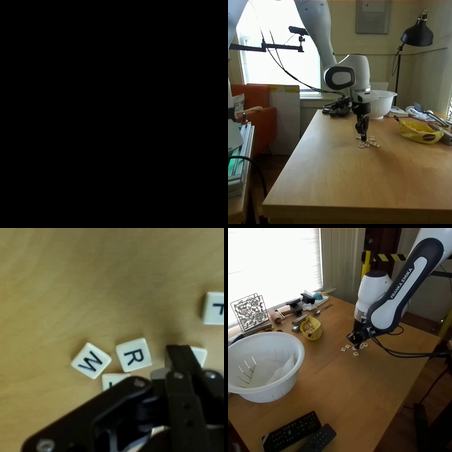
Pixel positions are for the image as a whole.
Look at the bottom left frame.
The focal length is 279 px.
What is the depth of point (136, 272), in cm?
14.9
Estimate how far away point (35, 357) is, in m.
0.170
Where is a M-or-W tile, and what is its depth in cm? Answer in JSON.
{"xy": [91, 360], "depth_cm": 16.7}
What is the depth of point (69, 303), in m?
0.155
